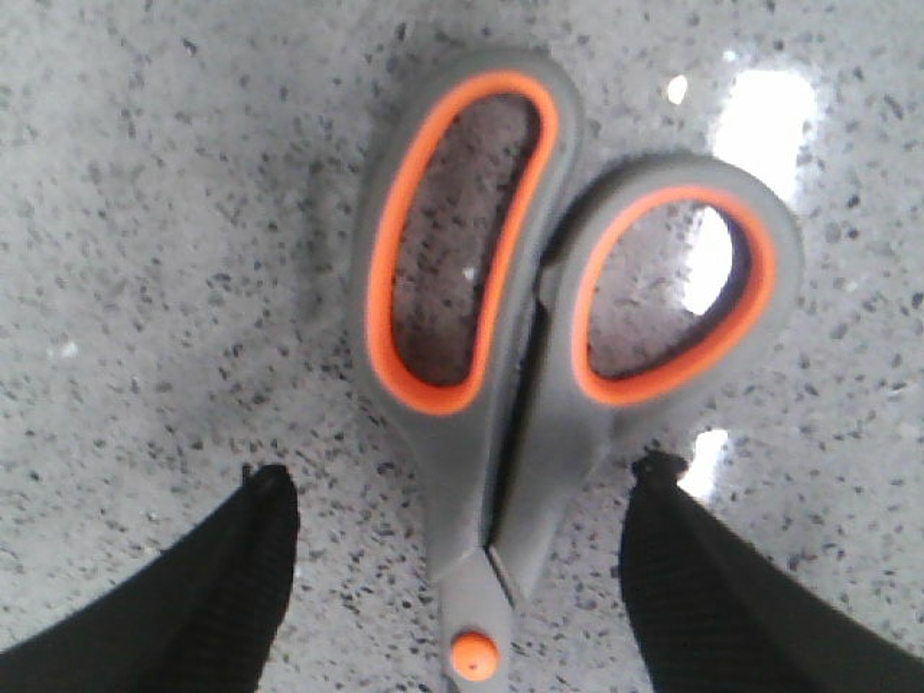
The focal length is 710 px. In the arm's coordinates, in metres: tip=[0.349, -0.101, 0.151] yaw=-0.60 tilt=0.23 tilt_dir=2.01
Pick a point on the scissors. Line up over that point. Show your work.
Scissors: pixel (530, 417)
Where the gripper would land: (484, 454)
Error right in the picture ≈ 0.008 m
Error up in the picture ≈ 0.008 m
Picture right, in the arm's axes = (cos(yaw), sin(yaw)) = (cos(-0.60), sin(-0.60)) = (0.825, -0.565)
Picture up, in the arm's axes = (-sin(yaw), cos(yaw)) = (0.565, 0.825)
Move = error right × picture right + error up × picture up = 0.008 × (0.825, -0.565) + 0.008 × (0.565, 0.825) = (0.011, 0.002) m
Goal = tip + move = (0.349, -0.101) + (0.011, 0.002) = (0.360, -0.099) m
Length of the move = √(0.011² + 0.002²) = 0.011 m
Lined up already (within 0.02 m)? 0.011 < 0.02, so yes
